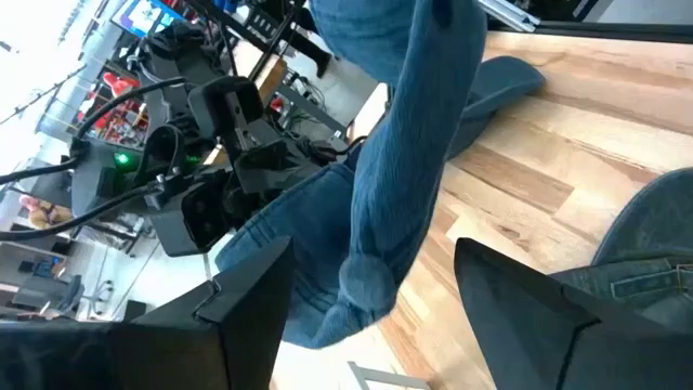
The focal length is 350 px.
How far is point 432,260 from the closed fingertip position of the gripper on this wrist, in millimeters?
406

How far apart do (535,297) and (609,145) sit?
0.42 metres

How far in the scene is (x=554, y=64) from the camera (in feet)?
1.62

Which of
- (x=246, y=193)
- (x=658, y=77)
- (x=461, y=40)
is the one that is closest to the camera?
(x=461, y=40)

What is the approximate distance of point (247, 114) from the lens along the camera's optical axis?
0.977ft

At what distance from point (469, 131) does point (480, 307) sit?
48.0 cm

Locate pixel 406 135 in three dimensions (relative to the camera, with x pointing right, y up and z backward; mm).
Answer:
(14, 15, -84)

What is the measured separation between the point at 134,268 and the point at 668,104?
15.267 ft

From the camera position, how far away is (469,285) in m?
0.10

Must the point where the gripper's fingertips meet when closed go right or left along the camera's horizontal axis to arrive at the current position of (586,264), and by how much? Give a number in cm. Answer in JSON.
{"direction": "right", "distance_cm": 23.2}

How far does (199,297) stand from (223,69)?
1.871 feet

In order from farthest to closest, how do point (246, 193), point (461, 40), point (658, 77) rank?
point (658, 77)
point (246, 193)
point (461, 40)

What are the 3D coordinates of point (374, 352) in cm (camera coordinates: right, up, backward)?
(3.6, -22.1, -49.9)

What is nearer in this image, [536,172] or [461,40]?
[461,40]

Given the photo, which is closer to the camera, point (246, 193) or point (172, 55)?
point (246, 193)

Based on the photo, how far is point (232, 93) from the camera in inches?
11.09

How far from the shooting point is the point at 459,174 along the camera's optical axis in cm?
52.3

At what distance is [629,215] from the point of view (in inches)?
13.48

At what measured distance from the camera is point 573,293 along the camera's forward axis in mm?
69

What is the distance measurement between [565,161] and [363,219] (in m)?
0.41

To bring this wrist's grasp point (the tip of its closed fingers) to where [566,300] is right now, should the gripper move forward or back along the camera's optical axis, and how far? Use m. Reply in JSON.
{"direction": "back", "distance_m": 0.044}

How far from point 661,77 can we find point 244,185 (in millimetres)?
466

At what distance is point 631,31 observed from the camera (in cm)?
46.0

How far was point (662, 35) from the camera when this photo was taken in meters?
0.43

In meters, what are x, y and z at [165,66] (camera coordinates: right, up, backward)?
(-0.244, 0.174, -0.461)

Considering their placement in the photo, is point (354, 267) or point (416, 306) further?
point (416, 306)

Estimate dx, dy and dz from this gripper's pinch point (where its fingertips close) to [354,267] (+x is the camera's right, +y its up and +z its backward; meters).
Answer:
(-0.009, 0.000, 0.013)
